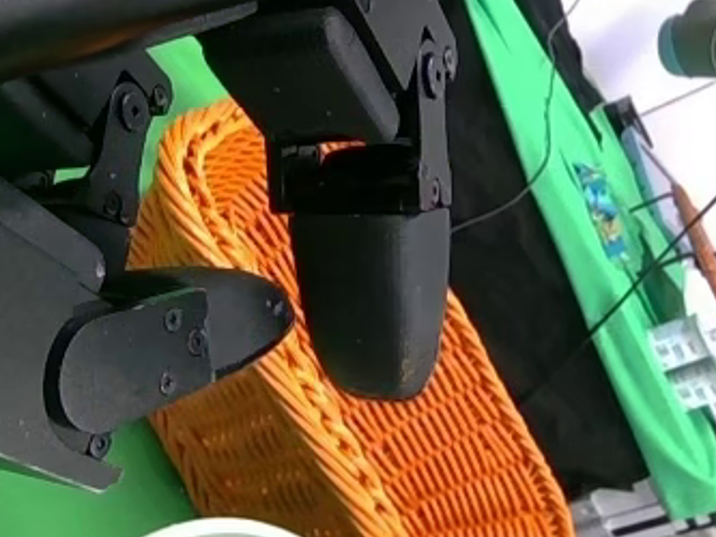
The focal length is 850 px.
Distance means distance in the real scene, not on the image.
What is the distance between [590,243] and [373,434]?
561 mm

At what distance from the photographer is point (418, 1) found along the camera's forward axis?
137 mm

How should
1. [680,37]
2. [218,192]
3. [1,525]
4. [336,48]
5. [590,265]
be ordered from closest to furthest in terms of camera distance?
[336,48]
[1,525]
[218,192]
[590,265]
[680,37]

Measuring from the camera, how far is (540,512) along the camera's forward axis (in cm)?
47.9

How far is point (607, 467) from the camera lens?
107.1cm

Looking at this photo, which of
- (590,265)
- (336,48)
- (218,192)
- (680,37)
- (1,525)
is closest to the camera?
(336,48)

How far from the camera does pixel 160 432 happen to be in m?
0.351

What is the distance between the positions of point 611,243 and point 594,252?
9.6cm

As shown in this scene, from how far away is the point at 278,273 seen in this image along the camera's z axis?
44.8 centimetres

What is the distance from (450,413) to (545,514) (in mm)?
75

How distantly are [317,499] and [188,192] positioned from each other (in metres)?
0.119

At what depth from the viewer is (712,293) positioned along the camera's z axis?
114.9cm

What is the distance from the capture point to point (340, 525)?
0.305m

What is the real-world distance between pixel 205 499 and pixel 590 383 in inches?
29.77

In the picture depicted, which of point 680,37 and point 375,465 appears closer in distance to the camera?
point 375,465

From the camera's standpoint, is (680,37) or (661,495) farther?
(680,37)

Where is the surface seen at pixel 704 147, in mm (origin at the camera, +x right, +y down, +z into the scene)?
(799, -282, 1954)

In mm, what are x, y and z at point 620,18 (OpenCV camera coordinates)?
(581, -556, 1852)

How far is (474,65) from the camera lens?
0.890 m

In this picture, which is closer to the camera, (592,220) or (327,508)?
(327,508)

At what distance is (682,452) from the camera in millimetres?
1049

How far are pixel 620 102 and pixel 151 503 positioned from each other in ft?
5.220

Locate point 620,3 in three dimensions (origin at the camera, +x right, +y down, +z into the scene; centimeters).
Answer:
(57.7, -58.6, 183.7)
